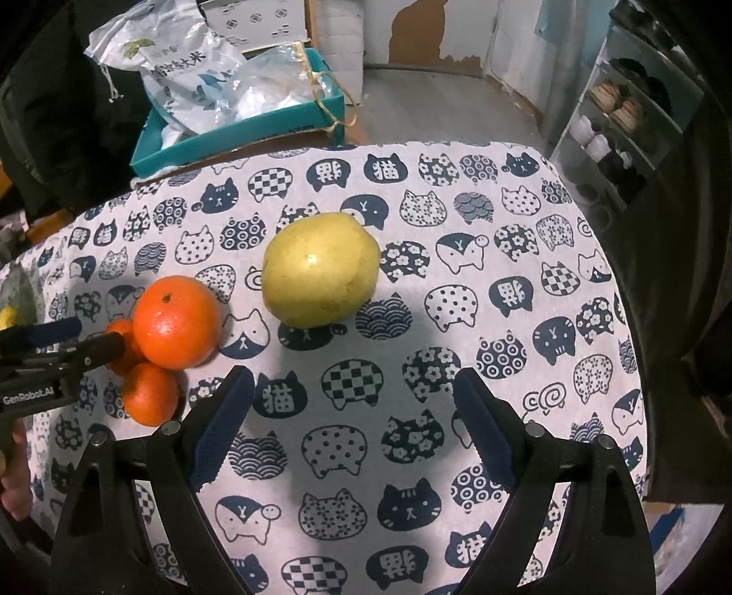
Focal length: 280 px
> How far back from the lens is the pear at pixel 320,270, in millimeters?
roughly 153mm
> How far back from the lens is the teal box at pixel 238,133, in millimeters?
roughly 333mm
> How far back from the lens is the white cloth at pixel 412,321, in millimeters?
roughly 200mm
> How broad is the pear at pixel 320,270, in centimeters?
roughly 7.6cm
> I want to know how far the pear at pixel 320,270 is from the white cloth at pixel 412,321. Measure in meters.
roughly 0.082m
